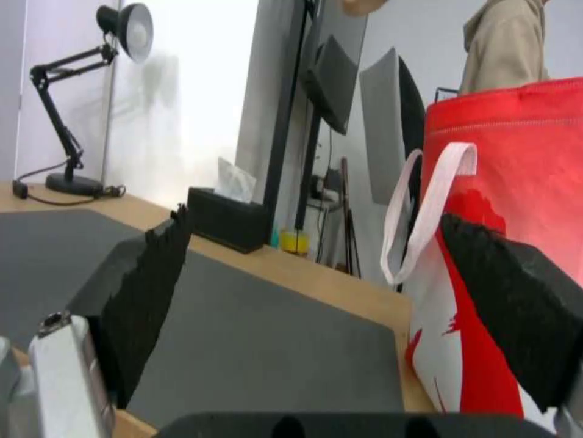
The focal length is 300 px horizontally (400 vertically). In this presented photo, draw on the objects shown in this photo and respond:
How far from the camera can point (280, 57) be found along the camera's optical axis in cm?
117.9

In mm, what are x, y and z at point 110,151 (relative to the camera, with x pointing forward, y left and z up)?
(1205, 734, 205)

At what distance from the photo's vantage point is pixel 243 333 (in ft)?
1.49

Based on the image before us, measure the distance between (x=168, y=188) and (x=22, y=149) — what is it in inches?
30.14

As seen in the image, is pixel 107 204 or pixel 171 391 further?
pixel 107 204

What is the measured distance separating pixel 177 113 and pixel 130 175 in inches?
11.40

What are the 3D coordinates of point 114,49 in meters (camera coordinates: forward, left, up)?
(0.945, 0.563, 0.402)

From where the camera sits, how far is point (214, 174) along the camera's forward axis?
104.6cm

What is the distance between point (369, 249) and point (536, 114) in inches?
120.52

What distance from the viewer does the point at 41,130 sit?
4.173 feet

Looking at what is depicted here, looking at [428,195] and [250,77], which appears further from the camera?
[250,77]

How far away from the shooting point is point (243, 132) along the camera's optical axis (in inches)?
40.75

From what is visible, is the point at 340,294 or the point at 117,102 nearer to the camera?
the point at 340,294

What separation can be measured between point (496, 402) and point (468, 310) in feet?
0.20

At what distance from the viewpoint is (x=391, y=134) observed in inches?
70.42

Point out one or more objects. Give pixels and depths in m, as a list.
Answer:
- bag (517,151): 0.245 m
- black tissue box (228,225): 0.823 m

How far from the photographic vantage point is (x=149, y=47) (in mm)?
987

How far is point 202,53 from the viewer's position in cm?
103.1
